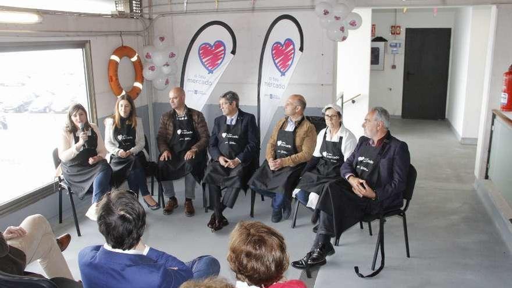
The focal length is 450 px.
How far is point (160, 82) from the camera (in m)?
5.336
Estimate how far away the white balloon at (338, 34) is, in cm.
459.8
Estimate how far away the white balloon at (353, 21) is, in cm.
453.1
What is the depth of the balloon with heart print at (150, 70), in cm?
527.0
